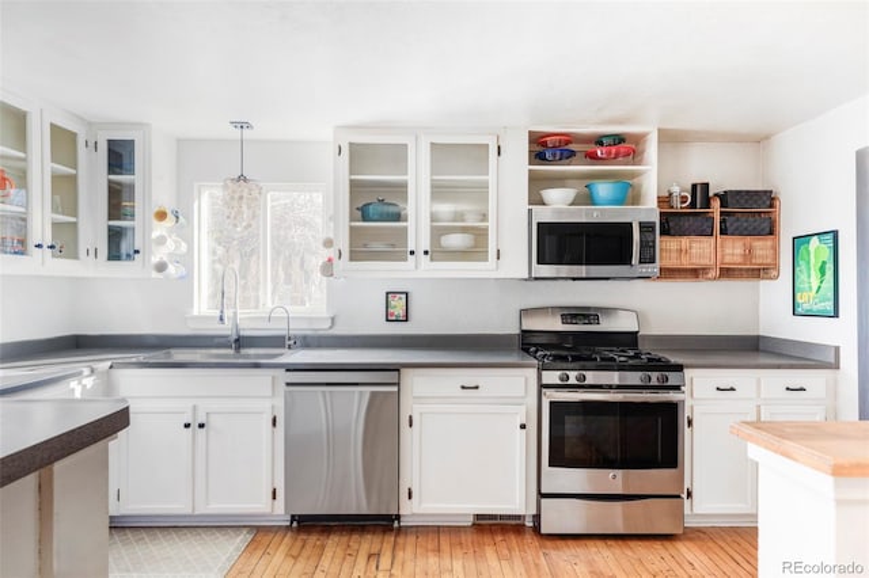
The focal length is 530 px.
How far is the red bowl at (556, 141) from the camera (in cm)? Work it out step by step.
Edges: (537, 140), (572, 140)
True size ≈ 20.8 cm
Size in pixels = 572 − 537 = 35 px
Depth = focal length × true size / size in pixels = 530 × 20.8 / 35 = 315.0 cm
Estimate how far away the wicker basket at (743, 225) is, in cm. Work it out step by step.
Edges: (720, 225), (772, 225)
True size ≈ 31.4 cm
Size in pixels = 772 − 720 = 52 px
Depth = focal length × true size / size in pixels = 530 × 31.4 / 52 = 320.0 cm
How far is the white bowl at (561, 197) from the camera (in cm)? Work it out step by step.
Edges: (539, 193), (577, 192)
True size ≈ 22.4 cm
Size in pixels = √((577 − 539)² + (193 − 192)²) = 38 px
Depth = focal length × true size / size in pixels = 530 × 22.4 / 38 = 312.4 cm
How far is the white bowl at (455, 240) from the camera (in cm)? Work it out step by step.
Edges: (439, 241), (474, 241)
True size ≈ 20.5 cm
Size in pixels = 474 − 439 = 35 px
Depth = focal length × true size / size in pixels = 530 × 20.5 / 35 = 310.4 cm
